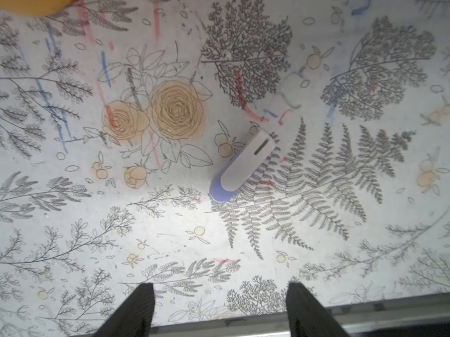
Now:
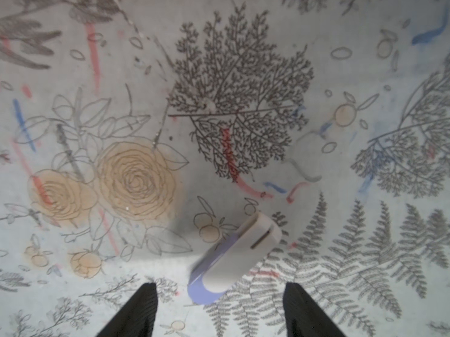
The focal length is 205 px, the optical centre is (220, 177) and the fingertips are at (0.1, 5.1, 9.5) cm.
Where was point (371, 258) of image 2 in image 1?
[340, 169]
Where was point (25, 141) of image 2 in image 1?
[104, 80]
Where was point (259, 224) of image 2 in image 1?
[259, 136]
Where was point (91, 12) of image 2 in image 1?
out of view
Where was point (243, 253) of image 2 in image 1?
[249, 157]
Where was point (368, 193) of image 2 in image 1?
[333, 117]
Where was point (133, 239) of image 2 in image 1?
[171, 155]
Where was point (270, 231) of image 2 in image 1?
[268, 141]
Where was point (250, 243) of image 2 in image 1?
[254, 150]
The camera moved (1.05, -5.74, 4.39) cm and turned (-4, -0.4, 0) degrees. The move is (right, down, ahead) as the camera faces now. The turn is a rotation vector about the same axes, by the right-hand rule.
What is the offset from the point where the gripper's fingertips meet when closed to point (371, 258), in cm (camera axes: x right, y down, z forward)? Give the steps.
Match in image 1: (340, 169)
Lens distortion: small
Corrected for the turn = (340, 169) rotated by (4, 0.4, 0) degrees = (343, 155)
Shift in y = 155 - 258 = -103 px
Pixels from centre = 155 - 177 = -22 px
Depth = (focal length × move down - pixels from centre × move ahead) / shift = (205 × (-5.74) - (-22) × 4.39) / (-103) = (-1176.7 - (-96.58)) / (-103) = -1080.12 / (-103) = 10.5 cm
Right of the camera ≈ 7.8 cm
Down from the camera ≈ 3.9 cm
Offset = (right, down, depth) - fingertips = (7.8, 3.9, 10.5) - (0.1, 5.1, 9.5) = (7.7, -1.2, 1.0) cm
Between the fingers? no
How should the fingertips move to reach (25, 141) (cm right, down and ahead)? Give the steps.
Match in image 1: (104, 80)
Lens distortion: small, but non-square pixels can throw off triangulation
Depth by eye ≈ 9.3 cm
Right of the camera ≈ -9.0 cm
Down from the camera ≈ -1.5 cm
Offset = (right, down, depth) - fingertips = (-9.0, -1.5, 9.3) - (0.1, 5.1, 9.5) = (-9.1, -6.6, -0.2) cm
Between the fingers? no
